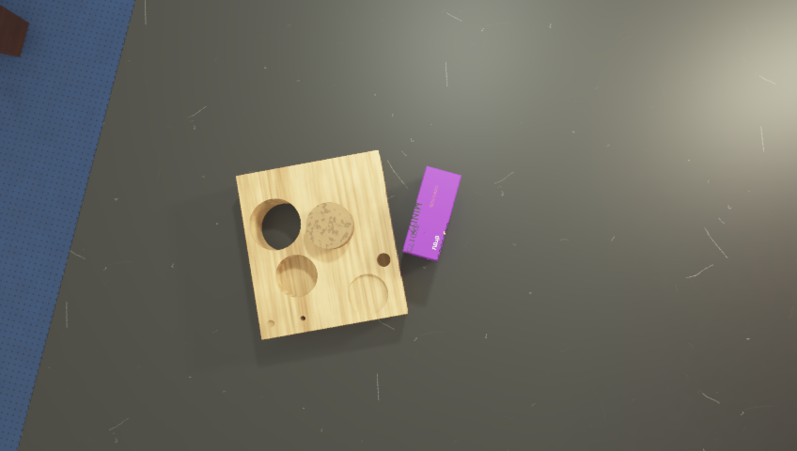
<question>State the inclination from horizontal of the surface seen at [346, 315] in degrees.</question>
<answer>about 0 deg</answer>
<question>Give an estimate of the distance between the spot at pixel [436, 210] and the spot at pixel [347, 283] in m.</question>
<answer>about 0.113 metres</answer>
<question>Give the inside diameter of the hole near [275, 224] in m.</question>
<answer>about 0.052 metres</answer>
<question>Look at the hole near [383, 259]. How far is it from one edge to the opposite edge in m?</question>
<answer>about 0.014 metres</answer>
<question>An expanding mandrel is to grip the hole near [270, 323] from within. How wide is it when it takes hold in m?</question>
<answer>about 0.007 metres</answer>
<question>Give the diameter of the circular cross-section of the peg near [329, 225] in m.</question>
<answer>about 0.045 metres</answer>
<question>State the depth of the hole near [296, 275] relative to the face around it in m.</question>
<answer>about 0.020 metres</answer>
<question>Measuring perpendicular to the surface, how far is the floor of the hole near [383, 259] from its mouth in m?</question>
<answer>about 0.021 metres</answer>
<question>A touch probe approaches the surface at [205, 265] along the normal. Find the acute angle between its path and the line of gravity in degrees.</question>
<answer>about 0 deg</answer>
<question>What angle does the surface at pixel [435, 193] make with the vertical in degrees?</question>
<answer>about 90 deg</answer>
